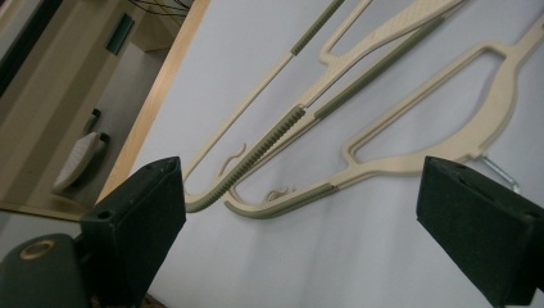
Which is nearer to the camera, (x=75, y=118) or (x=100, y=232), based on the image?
(x=100, y=232)

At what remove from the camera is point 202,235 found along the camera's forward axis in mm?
313

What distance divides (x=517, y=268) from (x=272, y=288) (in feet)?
0.710

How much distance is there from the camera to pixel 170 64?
21.22 inches

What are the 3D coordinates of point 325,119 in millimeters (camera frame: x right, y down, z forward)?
(55, -35, 289)

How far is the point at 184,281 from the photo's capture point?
0.300m

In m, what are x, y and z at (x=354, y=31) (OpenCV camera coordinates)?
(0.093, -0.138, 0.314)

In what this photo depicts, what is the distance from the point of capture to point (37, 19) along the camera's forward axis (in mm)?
851

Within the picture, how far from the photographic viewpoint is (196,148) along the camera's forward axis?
0.374 metres

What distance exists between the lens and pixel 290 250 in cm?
25.4

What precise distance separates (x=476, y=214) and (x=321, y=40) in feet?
0.996

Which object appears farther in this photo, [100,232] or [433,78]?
[433,78]

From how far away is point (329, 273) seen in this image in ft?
0.752

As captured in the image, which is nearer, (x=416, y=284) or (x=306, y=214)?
(x=416, y=284)

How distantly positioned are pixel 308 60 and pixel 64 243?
315mm

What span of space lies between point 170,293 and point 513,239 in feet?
1.061

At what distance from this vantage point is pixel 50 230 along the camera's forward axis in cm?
118.8
